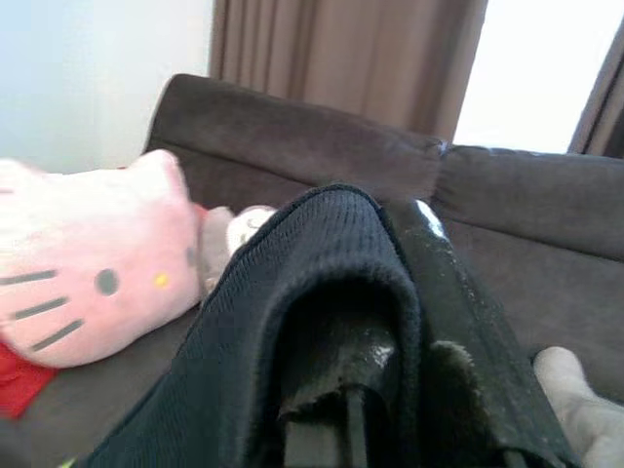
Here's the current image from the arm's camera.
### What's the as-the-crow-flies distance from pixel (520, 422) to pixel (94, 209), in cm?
around 71.2 cm

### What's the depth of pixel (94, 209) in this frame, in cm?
around 65.0 cm

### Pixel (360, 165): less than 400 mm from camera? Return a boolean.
false

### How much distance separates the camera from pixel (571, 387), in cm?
around 68.8 cm

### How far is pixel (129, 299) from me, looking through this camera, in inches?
around 25.5 in

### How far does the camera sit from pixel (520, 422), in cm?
around 6.2 cm

